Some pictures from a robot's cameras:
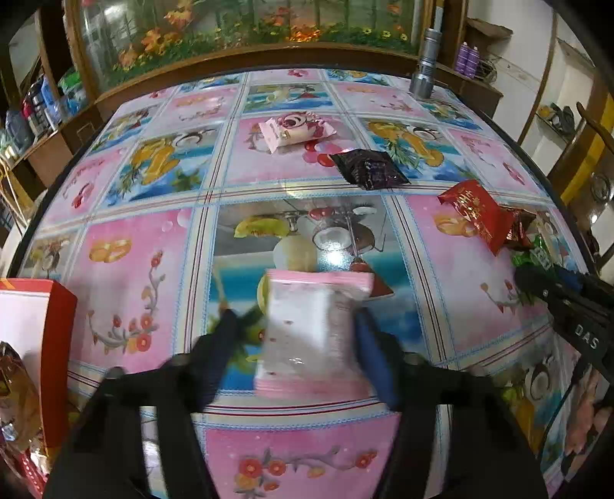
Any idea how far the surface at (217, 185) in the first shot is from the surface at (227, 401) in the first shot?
0.161 m
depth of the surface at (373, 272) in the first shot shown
0.140 m
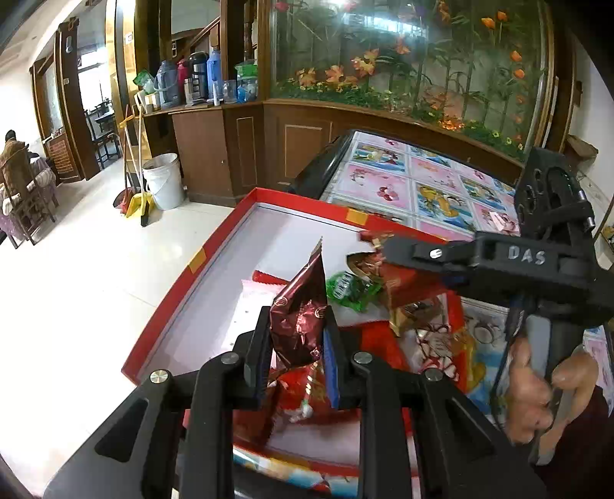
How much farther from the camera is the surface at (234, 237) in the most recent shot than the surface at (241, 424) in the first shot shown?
0.170 m
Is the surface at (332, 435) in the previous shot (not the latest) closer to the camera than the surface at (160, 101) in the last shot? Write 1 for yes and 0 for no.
1
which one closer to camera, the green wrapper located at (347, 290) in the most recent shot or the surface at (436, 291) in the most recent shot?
The surface at (436, 291) in the most recent shot
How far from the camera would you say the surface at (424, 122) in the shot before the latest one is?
0.265 m
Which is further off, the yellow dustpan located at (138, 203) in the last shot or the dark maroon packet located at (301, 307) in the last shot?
The yellow dustpan
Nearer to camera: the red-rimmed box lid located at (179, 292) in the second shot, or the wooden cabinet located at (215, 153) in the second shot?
The red-rimmed box lid
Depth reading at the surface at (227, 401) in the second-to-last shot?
0.100 m
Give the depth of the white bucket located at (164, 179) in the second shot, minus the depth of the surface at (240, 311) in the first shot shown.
1.354 m
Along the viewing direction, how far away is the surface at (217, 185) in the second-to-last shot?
0.186 m
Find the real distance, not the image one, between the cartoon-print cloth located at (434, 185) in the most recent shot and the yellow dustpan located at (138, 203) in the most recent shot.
2.018 m
